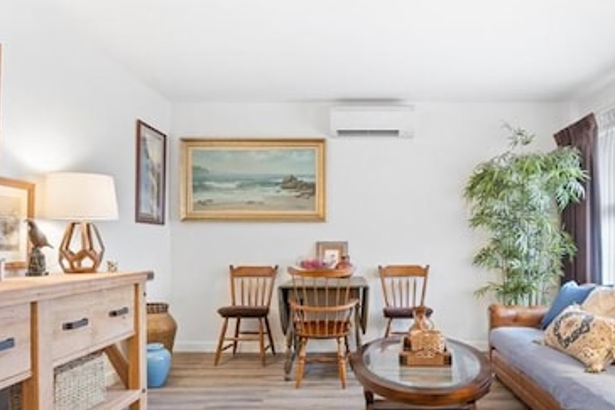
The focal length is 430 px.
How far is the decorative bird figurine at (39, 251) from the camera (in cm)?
235.2
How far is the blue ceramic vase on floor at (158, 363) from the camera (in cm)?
327.3
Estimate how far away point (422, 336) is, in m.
2.394
